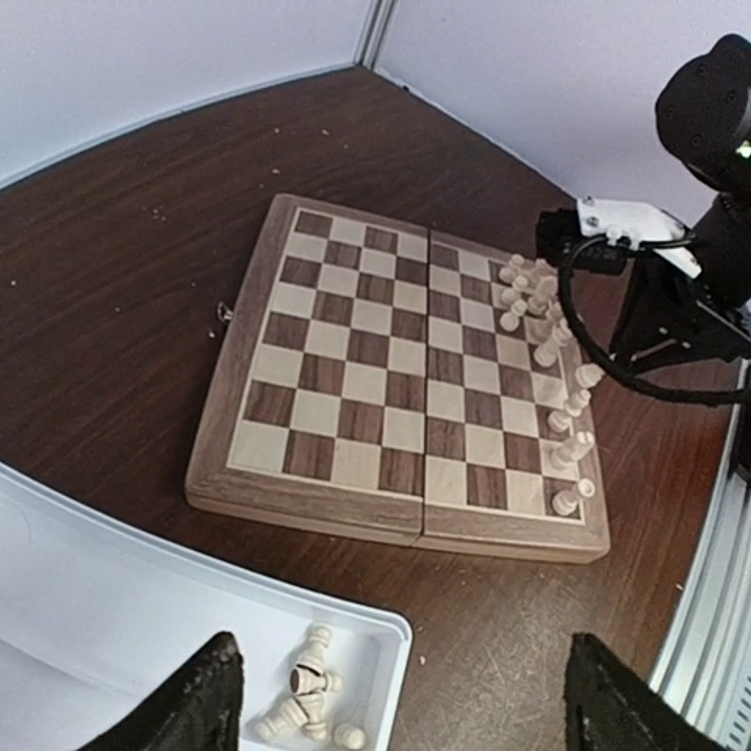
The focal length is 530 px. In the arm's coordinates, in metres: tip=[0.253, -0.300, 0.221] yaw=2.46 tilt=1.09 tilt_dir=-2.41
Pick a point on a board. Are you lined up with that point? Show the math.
Board: at (374, 410)
Spot straight below the gripper: (302, 701)
Error right in the image ≈ 0.030 m
Error up in the image ≈ 0.184 m
Image right, in the arm's axes = (cos(yaw), sin(yaw)) = (cos(2.46), sin(2.46)) = (-0.777, 0.630)
Image up, in the arm's axes = (-sin(yaw), cos(yaw)) = (-0.630, -0.777)
Move = error right · image right + error up · image up = 0.030 · (-0.777, 0.630) + 0.184 · (-0.630, -0.777) = (-0.139, -0.124) m
Goal = tip + move = (0.253, -0.300) + (-0.139, -0.124) = (0.114, -0.424) m
Distance to move = √((-0.139)² + (-0.124)²) = 0.186 m
Lined up (within 0.02 m)? 0.186 ≥ 0.02, so no
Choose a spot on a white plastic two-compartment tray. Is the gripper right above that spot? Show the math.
White plastic two-compartment tray: at (44, 614)
Spot straight below the gripper: (302, 701)
Error right in the image ≈ -0.151 m
Error up in the image ≈ 0.023 m
Image right, in the arm's axes = (cos(yaw), sin(yaw)) = (cos(2.46), sin(2.46)) = (-0.777, 0.630)
Image up, in the arm's axes = (-sin(yaw), cos(yaw)) = (-0.630, -0.777)
Move = error right · image right + error up · image up = -0.151 · (-0.777, 0.630) + 0.023 · (-0.630, -0.777) = (0.103, -0.113) m
Goal = tip + move = (0.253, -0.300) + (0.103, -0.113) = (0.356, -0.413) m
Distance to move = √(0.103² + (-0.113)²) = 0.153 m
Lined up (within 0.02 m)? 0.153 ≥ 0.02, so no
